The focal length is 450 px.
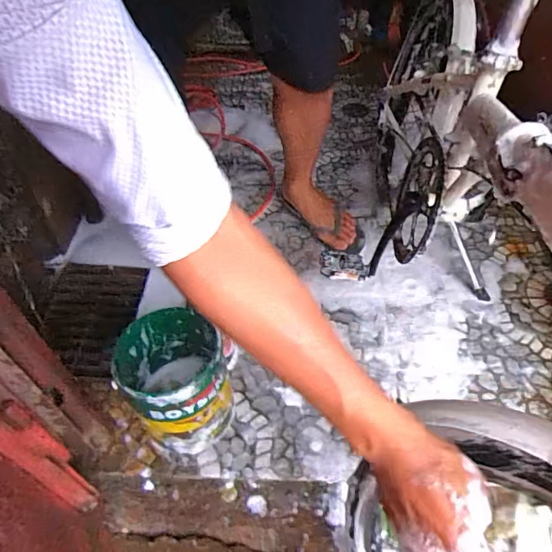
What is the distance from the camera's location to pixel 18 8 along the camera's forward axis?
195 mm

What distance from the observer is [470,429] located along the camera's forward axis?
1.369 feet

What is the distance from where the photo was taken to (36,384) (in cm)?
58.5

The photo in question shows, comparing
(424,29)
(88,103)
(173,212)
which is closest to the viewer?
(88,103)

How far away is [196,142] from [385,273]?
799mm

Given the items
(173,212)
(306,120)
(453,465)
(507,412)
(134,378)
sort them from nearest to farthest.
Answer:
(173,212)
(453,465)
(507,412)
(134,378)
(306,120)

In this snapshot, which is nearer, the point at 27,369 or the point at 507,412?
the point at 507,412

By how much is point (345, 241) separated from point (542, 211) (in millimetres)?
597

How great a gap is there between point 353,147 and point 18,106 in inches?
46.28

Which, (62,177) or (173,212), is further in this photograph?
(62,177)

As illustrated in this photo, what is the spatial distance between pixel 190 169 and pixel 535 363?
2.697 feet

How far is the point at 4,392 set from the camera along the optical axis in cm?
55.8

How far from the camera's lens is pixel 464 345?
0.902m

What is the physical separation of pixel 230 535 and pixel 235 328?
1.723ft

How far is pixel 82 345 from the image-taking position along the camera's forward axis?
3.393 ft

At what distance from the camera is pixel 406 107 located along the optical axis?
1037mm

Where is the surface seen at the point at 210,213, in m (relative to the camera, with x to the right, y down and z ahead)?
(-0.049, -0.047, 0.333)

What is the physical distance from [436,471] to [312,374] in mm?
123

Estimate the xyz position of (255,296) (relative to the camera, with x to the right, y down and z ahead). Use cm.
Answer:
(-1.6, 1.6, 34.6)

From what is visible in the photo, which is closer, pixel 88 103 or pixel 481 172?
pixel 88 103

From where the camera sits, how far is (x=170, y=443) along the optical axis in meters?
0.738

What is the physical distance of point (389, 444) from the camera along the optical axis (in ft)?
1.191

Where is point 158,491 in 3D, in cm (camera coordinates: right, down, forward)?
(-19.5, 35.9, 74.3)
